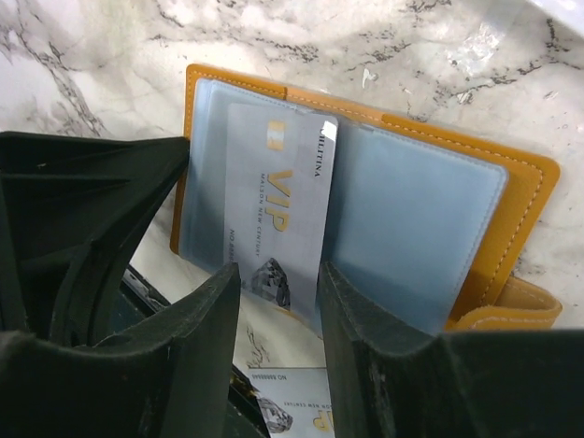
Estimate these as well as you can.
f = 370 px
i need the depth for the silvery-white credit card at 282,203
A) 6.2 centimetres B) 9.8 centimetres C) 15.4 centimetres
C)
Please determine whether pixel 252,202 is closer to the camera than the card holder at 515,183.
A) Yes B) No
B)
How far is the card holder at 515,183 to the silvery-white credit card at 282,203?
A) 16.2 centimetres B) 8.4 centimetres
B)
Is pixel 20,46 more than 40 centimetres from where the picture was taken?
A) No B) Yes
A)
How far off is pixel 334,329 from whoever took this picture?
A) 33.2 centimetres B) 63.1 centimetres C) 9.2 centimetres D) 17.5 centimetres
C)
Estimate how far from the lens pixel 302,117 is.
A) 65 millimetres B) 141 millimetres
B)
